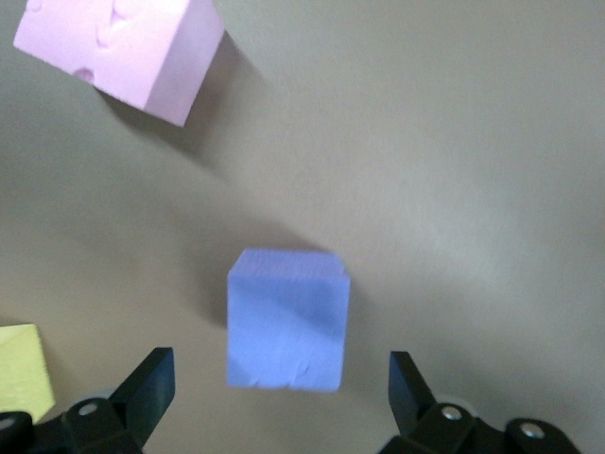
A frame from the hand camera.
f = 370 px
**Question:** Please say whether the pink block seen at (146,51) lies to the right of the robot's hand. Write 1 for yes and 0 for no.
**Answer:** 0

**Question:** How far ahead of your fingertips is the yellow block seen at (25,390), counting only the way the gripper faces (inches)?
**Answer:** 2.3 in

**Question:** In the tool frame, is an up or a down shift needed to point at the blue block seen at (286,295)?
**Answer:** Up

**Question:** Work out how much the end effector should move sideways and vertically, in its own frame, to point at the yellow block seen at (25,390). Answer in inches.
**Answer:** Left by 6.4 in and down by 1.6 in

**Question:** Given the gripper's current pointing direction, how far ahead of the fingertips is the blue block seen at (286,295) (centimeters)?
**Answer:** 0.9 cm

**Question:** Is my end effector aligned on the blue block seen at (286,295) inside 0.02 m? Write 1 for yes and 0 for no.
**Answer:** 0

